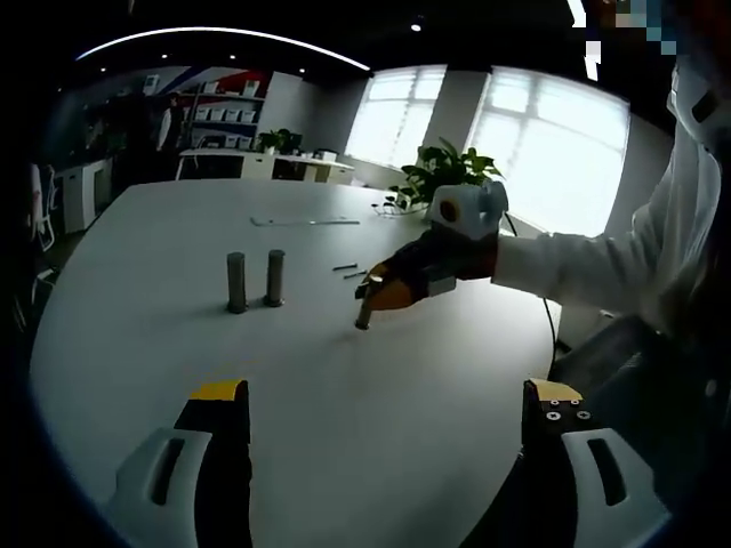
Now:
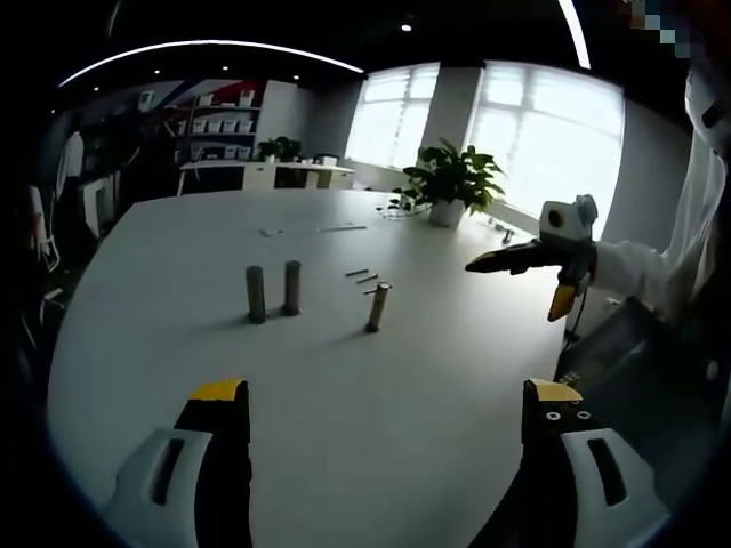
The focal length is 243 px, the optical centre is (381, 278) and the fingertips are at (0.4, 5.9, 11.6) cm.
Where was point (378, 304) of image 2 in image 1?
[368, 301]
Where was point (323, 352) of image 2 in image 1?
[305, 347]
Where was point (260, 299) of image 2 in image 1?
[241, 288]
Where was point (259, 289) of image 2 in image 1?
[240, 277]
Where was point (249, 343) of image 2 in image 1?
[230, 332]
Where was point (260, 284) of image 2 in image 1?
[242, 272]
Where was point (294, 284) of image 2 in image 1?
[276, 274]
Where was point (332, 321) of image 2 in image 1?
[316, 315]
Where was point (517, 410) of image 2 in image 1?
[513, 412]
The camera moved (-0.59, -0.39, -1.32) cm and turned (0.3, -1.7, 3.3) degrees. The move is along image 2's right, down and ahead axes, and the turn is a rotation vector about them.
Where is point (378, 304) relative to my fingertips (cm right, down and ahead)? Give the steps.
In image 1: (368, 301)
Lens distortion: small
With the camera's turn undone = (368, 301) rotated by (-0.3, 1.7, -3.3) degrees = (377, 303)
Parallax in x = 377 − 378 = -1 px, too small to triangulate
Estimated depth ≈ 27.4 cm
Right of the camera = (x − centre x) × depth / focal length = (378 − 381) × 27.4 / 243 = -0.3 cm
Down from the camera = (y − centre y) × depth / focal length = (304 − 278) × 27.4 / 243 = 2.9 cm
Offset = (right, down, depth) − fingertips = (-0.3, 2.9, 27.4) − (0.4, 5.9, 11.6) = (-0.7, -3.0, 15.8) cm
Between the fingers? no
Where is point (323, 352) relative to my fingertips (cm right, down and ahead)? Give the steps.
In image 1: (305, 347)
Lens distortion: small
With the camera's turn undone = (305, 347) rotated by (-0.3, 1.7, -3.3) degrees = (317, 352)
Parallax in x = 317 − 323 = -6 px, too small to triangulate
Estimated depth ≈ 24.5 cm
Right of the camera ≈ -6.1 cm
Down from the camera ≈ 7.8 cm
Offset = (right, down, depth) − fingertips = (-6.1, 7.8, 24.5) − (0.4, 5.9, 11.6) = (-6.5, 1.9, 12.9) cm
Between the fingers? no
